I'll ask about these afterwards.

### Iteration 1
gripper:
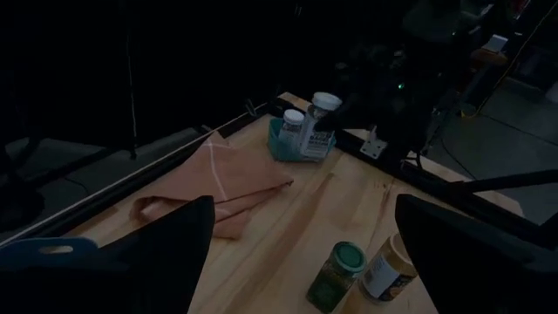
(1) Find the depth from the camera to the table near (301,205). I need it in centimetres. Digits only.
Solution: 56.4

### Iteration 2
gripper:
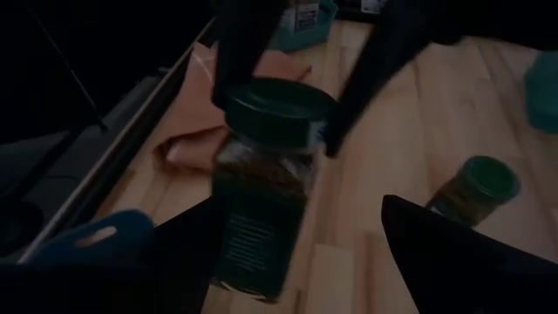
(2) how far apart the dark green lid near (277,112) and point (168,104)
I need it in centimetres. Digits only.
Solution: 38.3

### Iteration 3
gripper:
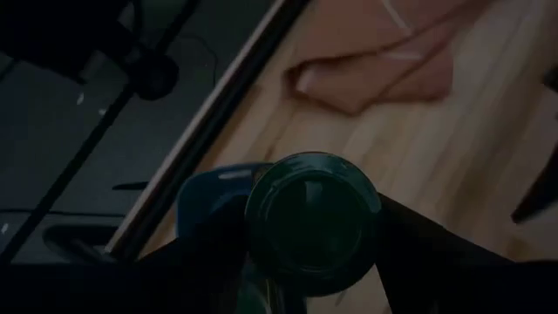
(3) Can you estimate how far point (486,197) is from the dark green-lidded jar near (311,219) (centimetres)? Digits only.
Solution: 25.8
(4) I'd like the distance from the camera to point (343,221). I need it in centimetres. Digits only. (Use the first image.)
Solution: 55.8
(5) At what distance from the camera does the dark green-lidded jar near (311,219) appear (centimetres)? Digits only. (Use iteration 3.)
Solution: 8.8
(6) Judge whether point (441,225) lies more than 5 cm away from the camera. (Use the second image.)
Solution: yes
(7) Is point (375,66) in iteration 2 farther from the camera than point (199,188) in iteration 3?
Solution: no
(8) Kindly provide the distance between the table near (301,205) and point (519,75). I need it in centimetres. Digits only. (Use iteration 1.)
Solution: 578.8
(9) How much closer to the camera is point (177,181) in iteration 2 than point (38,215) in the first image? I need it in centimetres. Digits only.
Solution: 94.6
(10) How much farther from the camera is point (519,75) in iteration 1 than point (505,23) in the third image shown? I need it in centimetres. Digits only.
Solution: 428.9
